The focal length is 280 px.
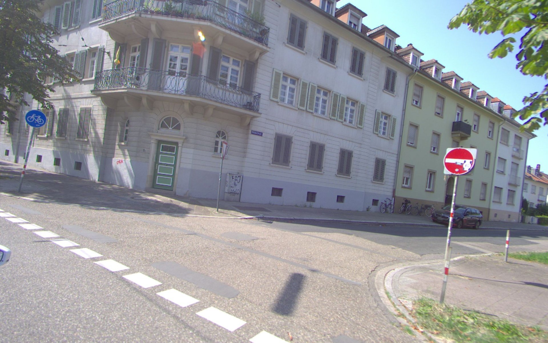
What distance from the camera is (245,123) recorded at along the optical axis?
47.3 feet

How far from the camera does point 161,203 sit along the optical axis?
11280mm

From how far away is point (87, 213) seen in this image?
8.01 m

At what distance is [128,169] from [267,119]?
753cm

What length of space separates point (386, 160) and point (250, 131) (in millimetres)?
11924

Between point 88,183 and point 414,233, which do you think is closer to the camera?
point 414,233

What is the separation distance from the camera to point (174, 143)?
1387cm

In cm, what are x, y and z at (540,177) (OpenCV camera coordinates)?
(5115, -40, 5427)

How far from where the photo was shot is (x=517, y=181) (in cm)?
3514

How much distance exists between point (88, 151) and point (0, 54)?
17.6 feet

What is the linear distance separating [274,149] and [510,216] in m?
35.3

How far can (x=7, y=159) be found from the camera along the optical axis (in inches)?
864

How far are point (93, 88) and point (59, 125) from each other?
4020 millimetres

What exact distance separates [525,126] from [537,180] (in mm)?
60606

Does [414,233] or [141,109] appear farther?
[141,109]

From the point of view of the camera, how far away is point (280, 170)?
1610 cm

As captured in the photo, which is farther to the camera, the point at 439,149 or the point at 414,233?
the point at 439,149

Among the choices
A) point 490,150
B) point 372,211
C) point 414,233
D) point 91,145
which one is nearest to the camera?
point 414,233

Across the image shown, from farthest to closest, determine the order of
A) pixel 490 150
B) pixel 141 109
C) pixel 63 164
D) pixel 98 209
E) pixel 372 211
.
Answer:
1. pixel 490 150
2. pixel 372 211
3. pixel 63 164
4. pixel 141 109
5. pixel 98 209

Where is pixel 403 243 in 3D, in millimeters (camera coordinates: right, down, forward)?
(4419, 2117, 9703)

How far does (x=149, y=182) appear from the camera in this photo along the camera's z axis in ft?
44.9

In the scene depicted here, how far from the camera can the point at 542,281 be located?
654 cm

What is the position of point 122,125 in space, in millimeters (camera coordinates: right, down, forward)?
(-7944, -2683, 14607)
